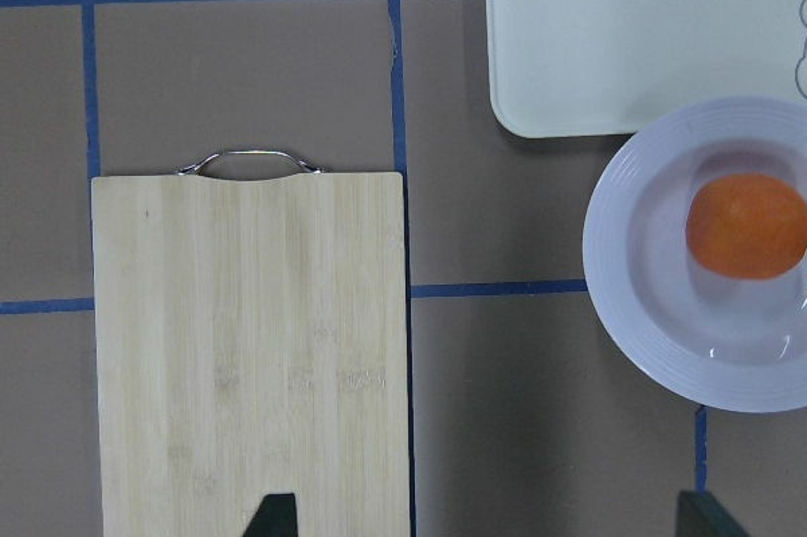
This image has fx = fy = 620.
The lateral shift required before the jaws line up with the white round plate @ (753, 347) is 24.6 cm to the right.
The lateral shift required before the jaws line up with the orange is 21.0 cm to the right.
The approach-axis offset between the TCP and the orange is 28.5 cm.
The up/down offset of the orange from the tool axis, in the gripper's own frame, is 7.4 cm up.
